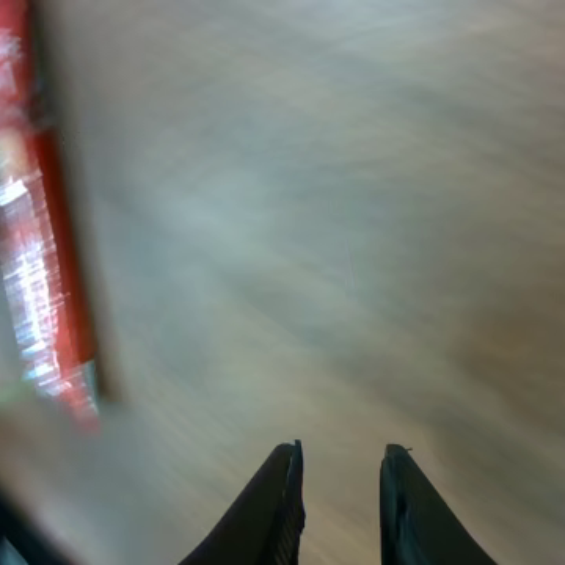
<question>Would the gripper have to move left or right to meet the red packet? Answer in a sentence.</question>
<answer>In this image, the red packet sits on the gripper's left.</answer>
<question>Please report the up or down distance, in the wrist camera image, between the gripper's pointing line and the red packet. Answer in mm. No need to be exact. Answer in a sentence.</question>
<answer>To line the gripper up with the red packet in its own frame, it must move 18 millimetres up.</answer>
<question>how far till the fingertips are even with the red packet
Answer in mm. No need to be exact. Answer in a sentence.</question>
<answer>In the gripper's forward direction, the gap from the tips to the red packet measures 84 millimetres.</answer>
